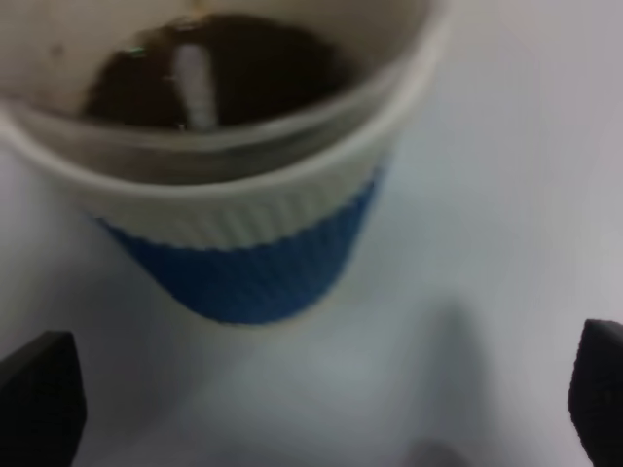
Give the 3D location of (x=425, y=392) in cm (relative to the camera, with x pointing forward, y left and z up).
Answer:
(15.2, -3.0, -4.0)

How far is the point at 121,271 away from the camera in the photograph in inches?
6.49

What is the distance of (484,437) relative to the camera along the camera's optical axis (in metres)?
0.15

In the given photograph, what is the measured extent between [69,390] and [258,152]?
71mm

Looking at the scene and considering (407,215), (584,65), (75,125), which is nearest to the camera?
(75,125)

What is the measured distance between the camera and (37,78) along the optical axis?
0.352 feet

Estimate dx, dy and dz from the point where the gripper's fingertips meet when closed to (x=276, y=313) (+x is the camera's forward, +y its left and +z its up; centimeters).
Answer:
(2.2, 1.2, 1.2)

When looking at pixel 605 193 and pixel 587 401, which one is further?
pixel 605 193

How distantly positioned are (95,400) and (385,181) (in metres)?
0.10

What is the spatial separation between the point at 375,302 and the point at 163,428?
6.4cm

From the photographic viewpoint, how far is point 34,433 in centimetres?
10.2

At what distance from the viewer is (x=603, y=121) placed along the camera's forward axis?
0.20m

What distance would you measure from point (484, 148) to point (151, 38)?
0.365ft

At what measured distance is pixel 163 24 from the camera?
0.13m

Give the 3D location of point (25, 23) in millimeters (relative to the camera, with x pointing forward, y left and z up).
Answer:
(103, 49, 37)

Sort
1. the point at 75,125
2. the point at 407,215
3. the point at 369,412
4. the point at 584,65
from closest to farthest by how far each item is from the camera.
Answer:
the point at 75,125 < the point at 369,412 < the point at 407,215 < the point at 584,65

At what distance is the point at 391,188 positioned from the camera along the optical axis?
0.18 meters

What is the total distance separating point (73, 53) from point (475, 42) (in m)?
0.15

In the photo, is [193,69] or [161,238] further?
[193,69]

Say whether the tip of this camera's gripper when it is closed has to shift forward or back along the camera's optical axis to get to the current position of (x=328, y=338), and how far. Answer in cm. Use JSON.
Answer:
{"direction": "forward", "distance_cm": 3.8}

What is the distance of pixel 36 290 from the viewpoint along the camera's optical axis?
16.1cm

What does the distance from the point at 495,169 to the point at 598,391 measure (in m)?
0.09

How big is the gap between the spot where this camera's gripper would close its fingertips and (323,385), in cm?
3.3

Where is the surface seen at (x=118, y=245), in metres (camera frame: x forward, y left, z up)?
(0.169, 0.055, -0.002)

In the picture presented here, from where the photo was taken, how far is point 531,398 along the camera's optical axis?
5.99 inches

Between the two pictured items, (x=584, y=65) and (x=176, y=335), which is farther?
(x=584, y=65)

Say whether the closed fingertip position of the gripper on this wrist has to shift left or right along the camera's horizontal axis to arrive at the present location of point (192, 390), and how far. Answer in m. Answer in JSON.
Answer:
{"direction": "left", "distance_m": 0.034}
